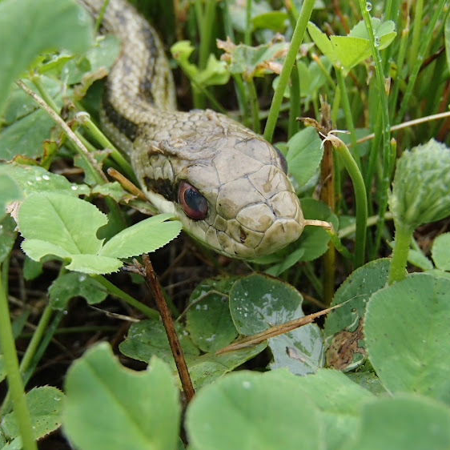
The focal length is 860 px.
> the spot at column 427, row 311 vs the plant stem at column 359, row 203, which is further away
(1) the plant stem at column 359, row 203
(2) the spot at column 427, row 311
1
> What's the distance from my viewpoint to the brown stick at column 169, row 329?
(1) 109 millimeters
(2) 34 millimeters
(3) 196 millimeters
(4) 61 millimeters
3
> Which would the camera see as farther away: the spot at column 361, row 293 or the clover flower bud at column 427, row 185?
(1) the clover flower bud at column 427, row 185
(2) the spot at column 361, row 293
2
